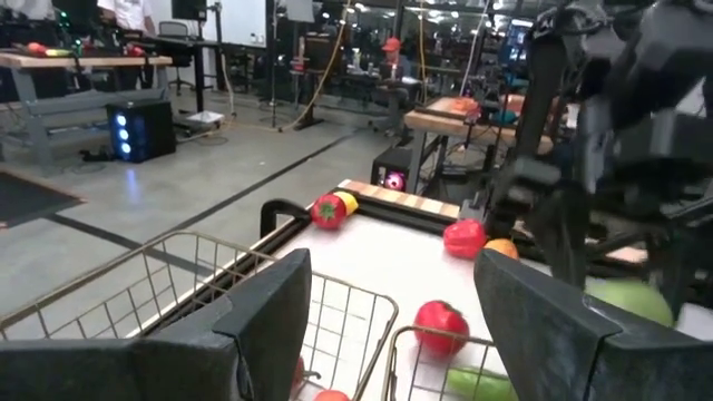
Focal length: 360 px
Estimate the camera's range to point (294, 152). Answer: The image puts point (294, 152) at a depth of 4.01 m.
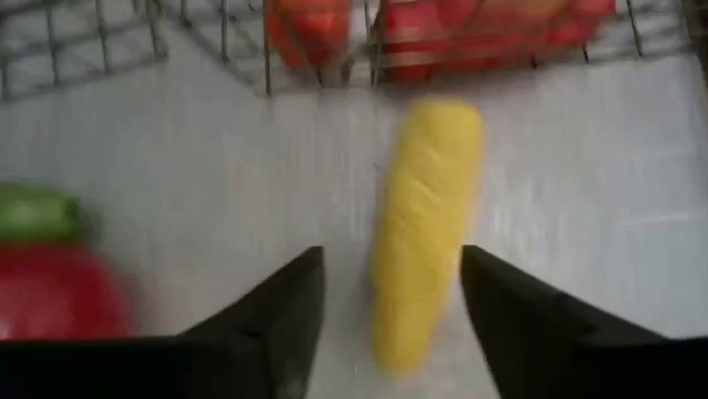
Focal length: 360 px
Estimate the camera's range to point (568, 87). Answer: The image puts point (568, 87) at a depth of 0.20 m.
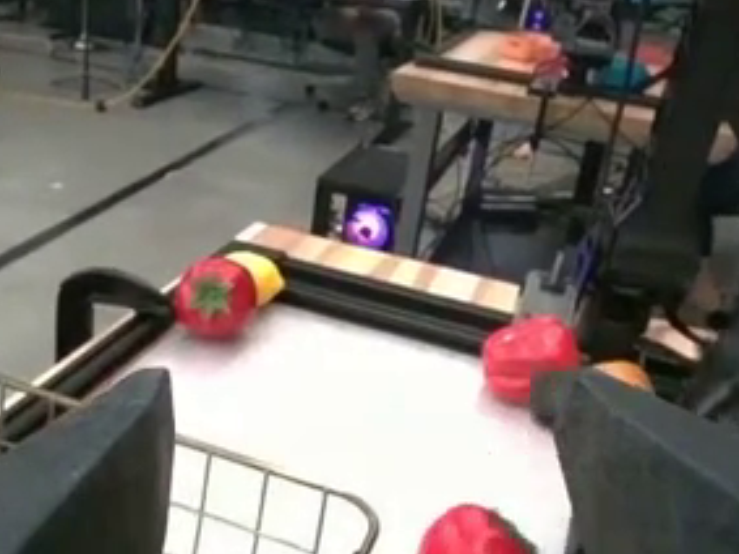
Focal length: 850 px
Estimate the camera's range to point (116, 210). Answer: The image puts point (116, 210) at a depth of 3.27 m.
